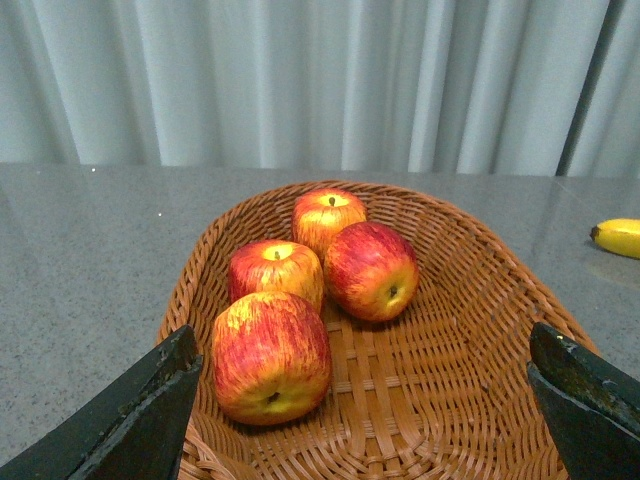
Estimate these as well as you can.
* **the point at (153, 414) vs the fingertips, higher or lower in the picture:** lower
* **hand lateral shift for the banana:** right by 0.305 metres
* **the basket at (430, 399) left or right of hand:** right
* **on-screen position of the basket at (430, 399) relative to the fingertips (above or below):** below
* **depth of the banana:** 0.417 metres
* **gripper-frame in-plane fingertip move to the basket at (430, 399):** right by 0.061 metres, then down by 0.140 metres
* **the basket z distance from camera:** 0.251 metres
